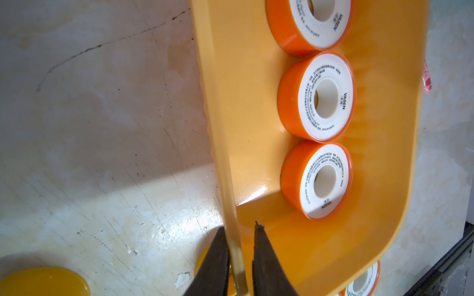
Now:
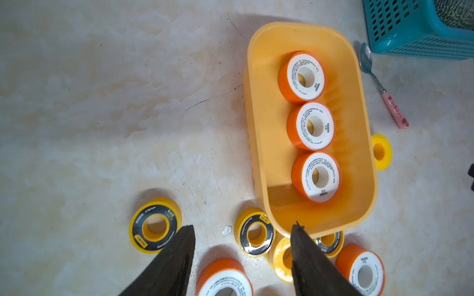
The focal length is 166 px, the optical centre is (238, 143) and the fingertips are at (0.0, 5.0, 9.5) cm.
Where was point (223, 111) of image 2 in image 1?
[149, 73]
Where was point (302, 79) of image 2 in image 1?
[310, 5]
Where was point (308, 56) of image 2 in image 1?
out of view
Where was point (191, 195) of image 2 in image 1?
[102, 247]
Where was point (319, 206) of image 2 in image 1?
[317, 222]
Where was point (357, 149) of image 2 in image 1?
[384, 137]
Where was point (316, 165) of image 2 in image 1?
[321, 165]
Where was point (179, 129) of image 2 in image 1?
[39, 122]
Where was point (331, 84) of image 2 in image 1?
[360, 18]
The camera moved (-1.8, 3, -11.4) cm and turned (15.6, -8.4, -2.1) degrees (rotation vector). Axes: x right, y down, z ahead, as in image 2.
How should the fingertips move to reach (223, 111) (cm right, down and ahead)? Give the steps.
Match in image 1: (149, 73)
Lens distortion: small
Without the rotation = (149, 73) rotated by (-15.6, 8.4, 2.1) degrees = (185, 122)
Parallax in x = 185 - 223 = -38 px
Pixels from centre = 185 - 238 = -53 px
Depth = (focal length * move right - pixels from centre * move ahead) / parallax = (166 * (-1.8) - (-53) * (-11.4)) / (-38) = (-298.8 - 604.2) / (-38) = -903 / (-38) = 23.8 cm
Right of the camera ~ -2.2 cm
Down from the camera ~ -4.3 cm
Offset = (right, down, depth) - fingertips = (-2.2, -4.3, 23.8) - (0.0, 5.0, 9.5) = (-2.2, -9.3, 14.3) cm
Between the fingers? no
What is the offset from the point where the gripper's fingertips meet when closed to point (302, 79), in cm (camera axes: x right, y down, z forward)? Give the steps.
Match in image 1: (310, 5)
Lens distortion: small
Without the rotation = (310, 5) rotated by (-15.6, 8.4, 2.1) degrees = (330, 65)
Parallax in x = 330 - 302 = 28 px
Pixels from centre = 330 - 238 = 92 px
Depth = (focal length * move right - pixels from centre * move ahead) / parallax = (166 * (-1.8) - 92 * (-11.4)) / 28 = (-298.8 - (-1048.8)) / 28 = 750 / 28 = 26.8 cm
Right of the camera ~ 10.4 cm
Down from the camera ~ -9.6 cm
Offset = (right, down, depth) - fingertips = (10.4, -9.6, 26.8) - (0.0, 5.0, 9.5) = (10.4, -14.6, 17.3) cm
Between the fingers? no
